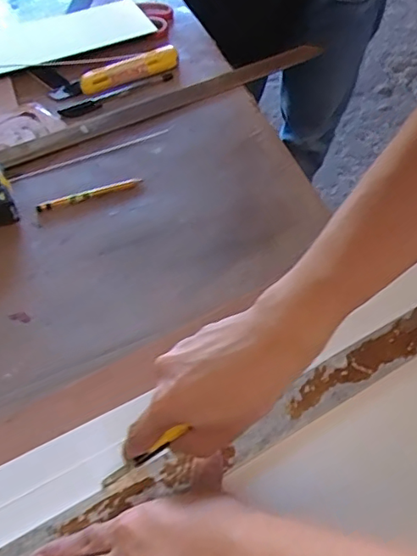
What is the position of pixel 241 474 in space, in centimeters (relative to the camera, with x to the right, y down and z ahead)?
(2.7, 14.8, 42.2)

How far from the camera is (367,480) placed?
40.8 cm

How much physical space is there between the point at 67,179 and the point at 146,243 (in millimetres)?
119

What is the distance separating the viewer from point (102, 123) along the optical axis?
2.067ft

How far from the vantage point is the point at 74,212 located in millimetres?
570

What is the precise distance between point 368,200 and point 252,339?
4.54 inches

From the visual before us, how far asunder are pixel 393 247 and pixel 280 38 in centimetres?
57.5

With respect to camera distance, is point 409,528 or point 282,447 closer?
point 409,528

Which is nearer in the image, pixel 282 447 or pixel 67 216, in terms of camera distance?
pixel 282 447

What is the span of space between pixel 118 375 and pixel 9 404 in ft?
0.280

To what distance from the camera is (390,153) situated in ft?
1.089

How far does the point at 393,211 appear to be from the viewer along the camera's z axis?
1.048ft

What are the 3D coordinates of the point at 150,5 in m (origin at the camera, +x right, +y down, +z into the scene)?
(-0.081, -0.389, 0.754)

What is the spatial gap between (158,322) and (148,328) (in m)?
0.011

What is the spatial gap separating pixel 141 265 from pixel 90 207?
0.298ft

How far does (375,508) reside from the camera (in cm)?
39.2

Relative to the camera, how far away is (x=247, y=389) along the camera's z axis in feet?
1.113

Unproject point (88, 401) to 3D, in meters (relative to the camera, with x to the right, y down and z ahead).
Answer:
(-0.092, 0.097, 0.455)

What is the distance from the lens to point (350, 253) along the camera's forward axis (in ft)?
1.071

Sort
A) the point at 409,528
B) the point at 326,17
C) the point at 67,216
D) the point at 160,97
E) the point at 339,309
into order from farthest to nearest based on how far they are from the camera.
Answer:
1. the point at 326,17
2. the point at 160,97
3. the point at 67,216
4. the point at 409,528
5. the point at 339,309

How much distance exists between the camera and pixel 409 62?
6.155 feet

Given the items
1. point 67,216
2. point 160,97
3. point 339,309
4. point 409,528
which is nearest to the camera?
point 339,309
